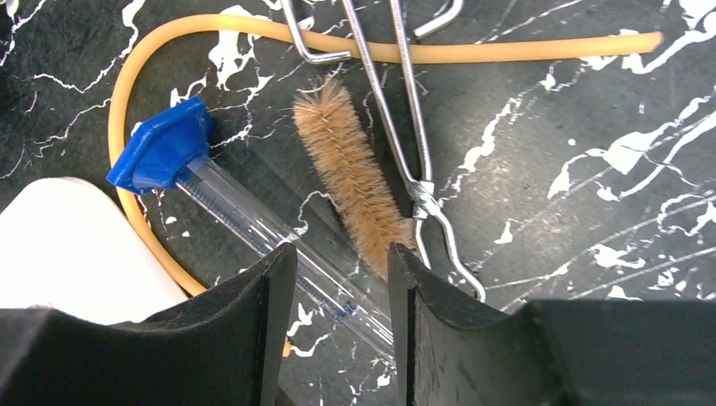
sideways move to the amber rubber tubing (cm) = right: 12.4
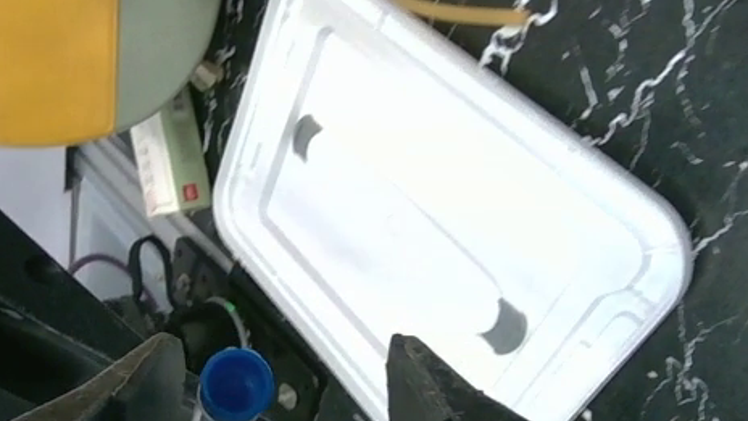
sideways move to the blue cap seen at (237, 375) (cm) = left: 1.4
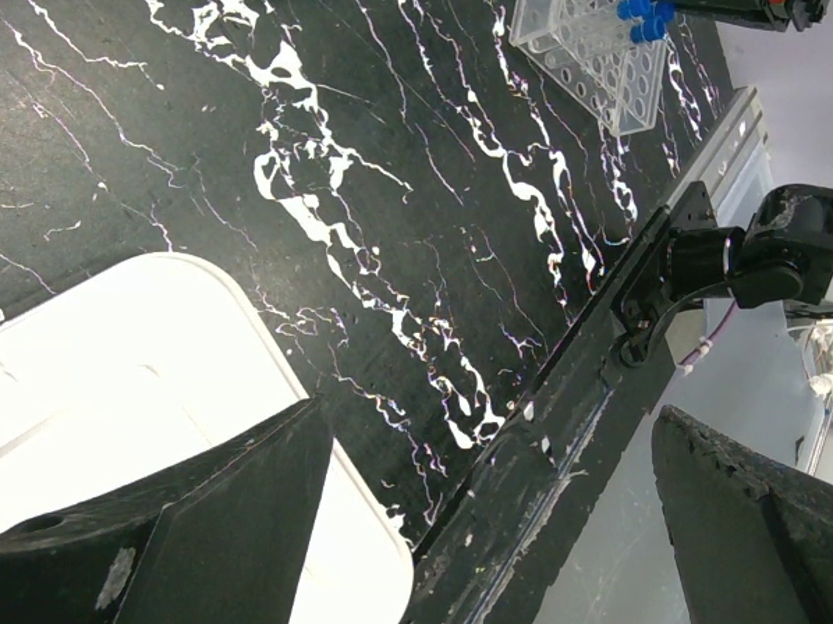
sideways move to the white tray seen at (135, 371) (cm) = left: 13.8
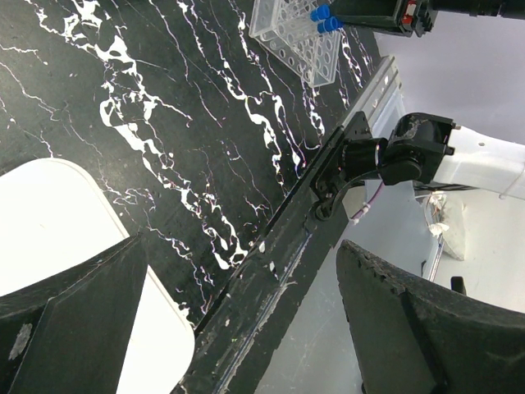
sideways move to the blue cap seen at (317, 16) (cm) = right: 7.6
